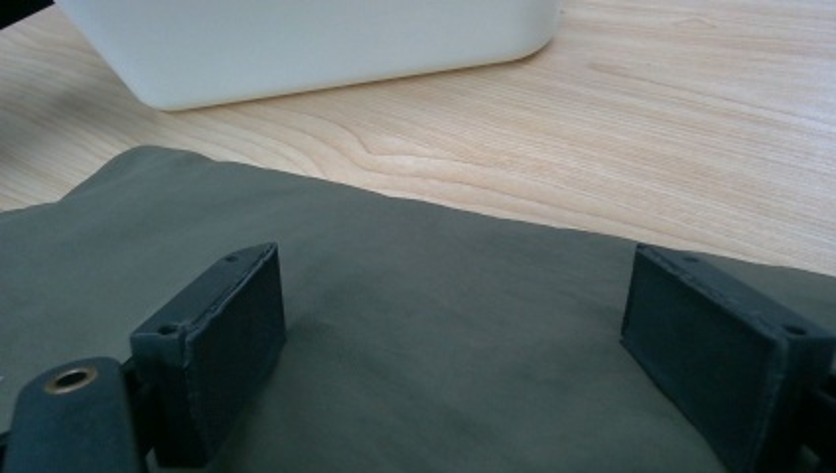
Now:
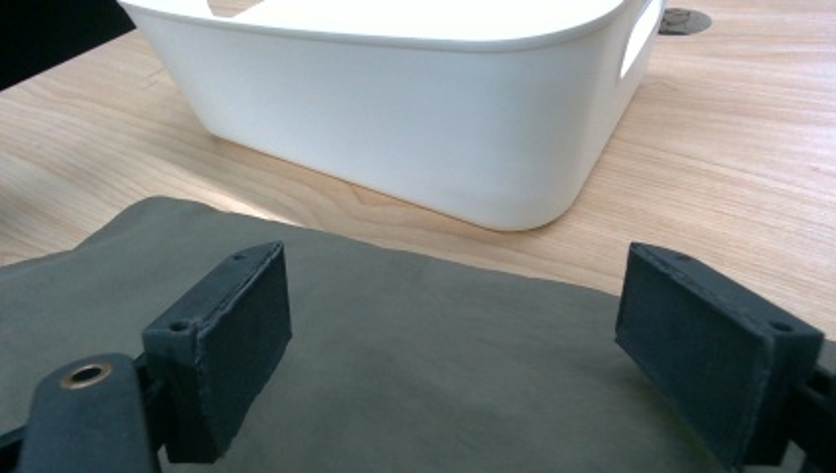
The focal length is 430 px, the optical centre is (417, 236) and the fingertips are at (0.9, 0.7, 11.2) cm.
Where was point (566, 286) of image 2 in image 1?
[600, 237]
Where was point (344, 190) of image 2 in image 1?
[348, 138]
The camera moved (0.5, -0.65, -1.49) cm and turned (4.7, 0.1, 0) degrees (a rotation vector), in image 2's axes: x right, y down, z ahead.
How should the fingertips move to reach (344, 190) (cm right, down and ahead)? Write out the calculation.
Same point in image 1: (348, 138)
Lens distortion: small
Corrected for the turn = (348, 138) rotated by (-4.7, -0.1, 0) degrees = (348, 174)
Parallax in y = 174 - 190 = -16 px
Pixels from centre = 174 - 236 = -62 px
Depth = (focal length * move down - pixels from centre * move ahead) / parallax = (430 * (-0.65) - (-62) * (-1.49)) / (-16) = (-279.5 - 92.38) / (-16) = -371.88 / (-16) = 23.2 cm
Right of the camera = (x - centre x) * depth / focal length = (344 - 417) * 23.2 / 430 = -3.9 cm
Down from the camera = (y - centre y) * depth / focal length = (190 - 236) * 23.2 / 430 = -2.5 cm
From the fingertips = (right, down, depth) - fingertips = (-3.9, -2.5, 23.2) - (0.9, 0.7, 11.2) = (-4.8, -3.2, 12.0) cm
Would the fingertips close on that exact spot? no
